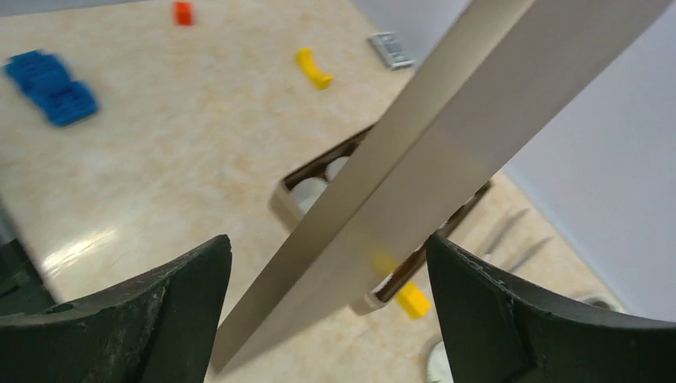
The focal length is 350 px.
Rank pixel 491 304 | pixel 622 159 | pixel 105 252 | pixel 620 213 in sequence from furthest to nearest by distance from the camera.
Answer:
pixel 620 213, pixel 622 159, pixel 105 252, pixel 491 304

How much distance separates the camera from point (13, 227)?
0.34 m

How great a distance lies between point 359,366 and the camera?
41.4 centimetres

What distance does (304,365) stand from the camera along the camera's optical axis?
0.39 metres

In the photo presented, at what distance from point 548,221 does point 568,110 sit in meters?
0.22

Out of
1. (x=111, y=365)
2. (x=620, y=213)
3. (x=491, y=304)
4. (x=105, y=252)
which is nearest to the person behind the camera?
(x=111, y=365)

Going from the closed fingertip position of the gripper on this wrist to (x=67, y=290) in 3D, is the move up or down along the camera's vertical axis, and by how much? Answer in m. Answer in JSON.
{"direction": "down", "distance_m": 0.075}

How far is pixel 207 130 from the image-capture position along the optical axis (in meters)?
0.48

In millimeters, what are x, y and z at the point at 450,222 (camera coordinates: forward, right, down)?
(530, 172, 44)

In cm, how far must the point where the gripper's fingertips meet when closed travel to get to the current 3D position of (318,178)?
34.6

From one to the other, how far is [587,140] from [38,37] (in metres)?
0.85

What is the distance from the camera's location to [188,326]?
10.3 cm

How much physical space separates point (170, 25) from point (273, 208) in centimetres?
34.7

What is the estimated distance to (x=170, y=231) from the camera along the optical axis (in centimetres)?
40.0

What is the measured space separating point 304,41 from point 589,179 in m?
0.58

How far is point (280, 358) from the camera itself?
0.38 m

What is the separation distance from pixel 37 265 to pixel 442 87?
416mm

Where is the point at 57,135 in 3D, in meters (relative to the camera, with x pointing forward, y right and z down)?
(0.400, -0.330, -0.069)

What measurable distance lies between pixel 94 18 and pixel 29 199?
0.29 m

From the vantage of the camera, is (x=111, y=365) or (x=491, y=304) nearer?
(x=111, y=365)

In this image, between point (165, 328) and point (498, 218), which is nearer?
point (165, 328)

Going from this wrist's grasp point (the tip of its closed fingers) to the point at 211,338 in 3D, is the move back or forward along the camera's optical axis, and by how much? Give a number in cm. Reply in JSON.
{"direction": "back", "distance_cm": 2.7}

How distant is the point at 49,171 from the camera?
1.244 ft

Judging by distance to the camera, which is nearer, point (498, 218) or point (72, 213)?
point (72, 213)

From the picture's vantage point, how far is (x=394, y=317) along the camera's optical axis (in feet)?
1.51

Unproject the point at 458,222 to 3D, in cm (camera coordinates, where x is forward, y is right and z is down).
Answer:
(52.8, 18.5, 4.3)

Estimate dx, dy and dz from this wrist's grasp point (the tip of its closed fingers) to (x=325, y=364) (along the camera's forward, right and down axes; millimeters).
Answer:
(251, -11, 178)
